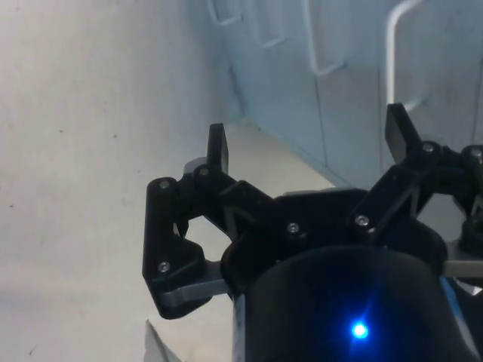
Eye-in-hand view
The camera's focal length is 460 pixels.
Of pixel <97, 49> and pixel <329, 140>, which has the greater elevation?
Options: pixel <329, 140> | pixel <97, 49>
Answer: pixel <329, 140>
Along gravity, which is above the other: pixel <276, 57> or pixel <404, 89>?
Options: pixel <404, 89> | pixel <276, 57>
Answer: pixel <404, 89>
